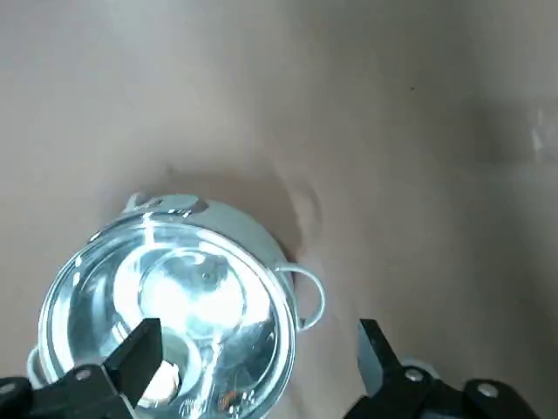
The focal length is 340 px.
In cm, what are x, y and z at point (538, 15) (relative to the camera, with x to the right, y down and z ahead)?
(31.3, -24.2, 40.9)

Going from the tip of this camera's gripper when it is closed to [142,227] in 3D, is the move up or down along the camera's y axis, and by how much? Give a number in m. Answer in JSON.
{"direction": "up", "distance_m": 0.039}

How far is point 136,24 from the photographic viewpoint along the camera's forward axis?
0.396 m

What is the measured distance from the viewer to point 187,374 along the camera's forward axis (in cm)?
28.0

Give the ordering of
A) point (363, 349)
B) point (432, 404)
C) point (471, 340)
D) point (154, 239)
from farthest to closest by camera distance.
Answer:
point (471, 340) > point (154, 239) > point (363, 349) > point (432, 404)

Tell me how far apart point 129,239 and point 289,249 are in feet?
0.667

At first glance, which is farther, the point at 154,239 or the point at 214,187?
the point at 214,187

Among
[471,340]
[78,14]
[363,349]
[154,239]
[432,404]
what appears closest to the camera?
[432,404]

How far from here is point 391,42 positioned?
0.409 meters

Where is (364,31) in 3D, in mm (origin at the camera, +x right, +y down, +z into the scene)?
(101, -220, 406)

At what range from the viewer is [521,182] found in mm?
445

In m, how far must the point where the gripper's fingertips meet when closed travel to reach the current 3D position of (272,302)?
0.180

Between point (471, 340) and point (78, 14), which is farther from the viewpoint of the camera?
point (471, 340)

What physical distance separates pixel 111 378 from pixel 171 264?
12.26 inches

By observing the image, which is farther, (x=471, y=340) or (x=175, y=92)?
(x=471, y=340)

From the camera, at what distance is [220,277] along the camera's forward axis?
0.409 metres

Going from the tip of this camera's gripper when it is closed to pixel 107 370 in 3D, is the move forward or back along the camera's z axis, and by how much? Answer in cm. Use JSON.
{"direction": "back", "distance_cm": 5.0}

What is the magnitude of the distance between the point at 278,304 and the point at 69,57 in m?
0.378

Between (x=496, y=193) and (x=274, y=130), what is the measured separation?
1.005 feet

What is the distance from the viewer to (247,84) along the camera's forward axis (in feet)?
1.352

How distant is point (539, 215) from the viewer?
0.454m

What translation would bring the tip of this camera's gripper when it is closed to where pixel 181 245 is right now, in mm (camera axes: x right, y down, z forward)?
(-87, -20, 171)

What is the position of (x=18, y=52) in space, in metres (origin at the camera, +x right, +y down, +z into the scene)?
(-0.309, -0.191, 0.397)

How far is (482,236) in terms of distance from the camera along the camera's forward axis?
1.498 ft

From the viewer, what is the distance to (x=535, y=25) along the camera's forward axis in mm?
411

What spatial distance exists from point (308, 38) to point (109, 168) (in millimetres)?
293

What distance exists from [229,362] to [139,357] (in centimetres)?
31.0
